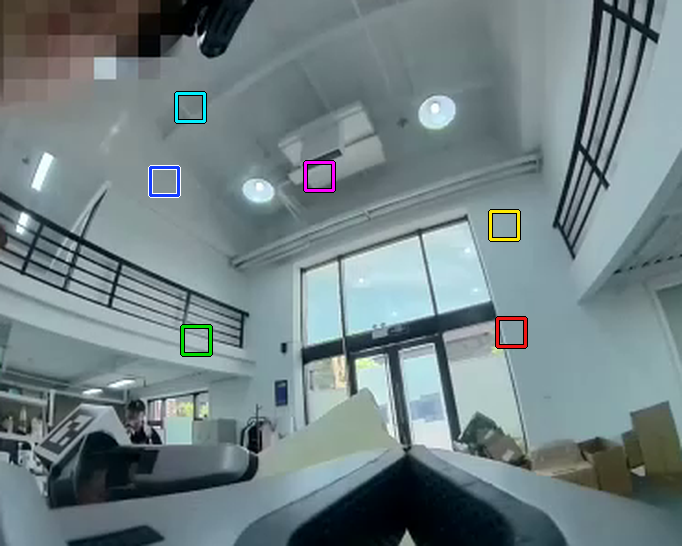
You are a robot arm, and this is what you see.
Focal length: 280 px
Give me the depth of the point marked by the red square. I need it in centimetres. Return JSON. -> {"result_cm": 329}
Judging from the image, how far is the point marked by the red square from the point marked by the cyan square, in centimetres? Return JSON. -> {"result_cm": 607}
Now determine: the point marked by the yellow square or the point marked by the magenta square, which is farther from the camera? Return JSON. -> {"result": "point marked by the magenta square"}
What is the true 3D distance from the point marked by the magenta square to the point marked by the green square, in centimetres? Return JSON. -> {"result_cm": 336}
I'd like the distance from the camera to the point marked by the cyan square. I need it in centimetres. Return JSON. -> {"result_cm": 425}
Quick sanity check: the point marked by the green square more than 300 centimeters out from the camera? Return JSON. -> {"result": true}
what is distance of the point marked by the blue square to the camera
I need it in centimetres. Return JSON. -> {"result_cm": 493}
